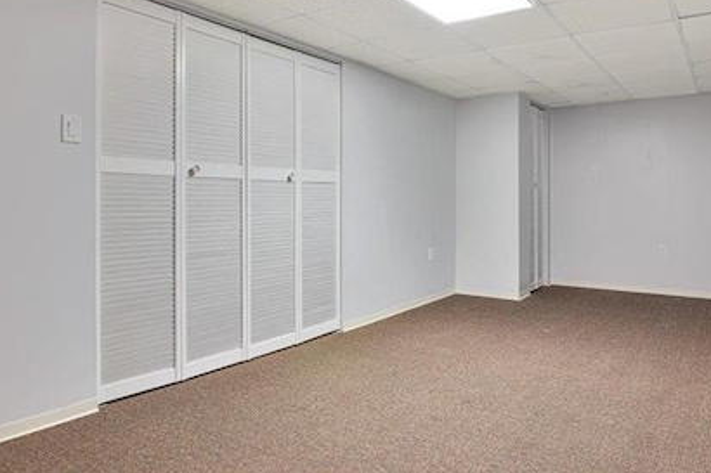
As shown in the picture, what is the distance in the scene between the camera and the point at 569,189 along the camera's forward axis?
21.3ft

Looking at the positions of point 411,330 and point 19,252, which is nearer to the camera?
point 19,252

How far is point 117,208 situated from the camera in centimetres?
294

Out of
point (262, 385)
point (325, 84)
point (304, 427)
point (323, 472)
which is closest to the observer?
point (323, 472)

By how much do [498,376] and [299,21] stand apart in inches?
102

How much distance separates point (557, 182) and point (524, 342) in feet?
10.3

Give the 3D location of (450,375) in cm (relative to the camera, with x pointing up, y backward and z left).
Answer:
(-86, -339, -60)

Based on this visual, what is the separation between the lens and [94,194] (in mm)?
2795

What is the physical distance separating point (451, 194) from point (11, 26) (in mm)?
4433

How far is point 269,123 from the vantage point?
377cm

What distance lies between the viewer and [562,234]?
6.58 m

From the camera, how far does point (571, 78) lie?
15.9 feet

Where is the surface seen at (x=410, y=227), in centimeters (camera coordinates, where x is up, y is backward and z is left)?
(10, -528, -55)

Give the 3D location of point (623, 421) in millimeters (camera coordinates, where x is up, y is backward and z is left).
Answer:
(-905, -2632, -1323)

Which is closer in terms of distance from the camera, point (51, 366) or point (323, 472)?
point (323, 472)

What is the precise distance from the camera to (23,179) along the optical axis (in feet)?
8.29

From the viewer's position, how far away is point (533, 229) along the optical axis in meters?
6.13

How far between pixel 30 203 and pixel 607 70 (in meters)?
4.39

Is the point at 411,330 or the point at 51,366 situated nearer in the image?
the point at 51,366

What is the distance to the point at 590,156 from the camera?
6301 millimetres

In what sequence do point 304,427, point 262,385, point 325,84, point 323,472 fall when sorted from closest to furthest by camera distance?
1. point 323,472
2. point 304,427
3. point 262,385
4. point 325,84

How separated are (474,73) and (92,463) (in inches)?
158

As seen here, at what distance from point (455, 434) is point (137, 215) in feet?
6.65
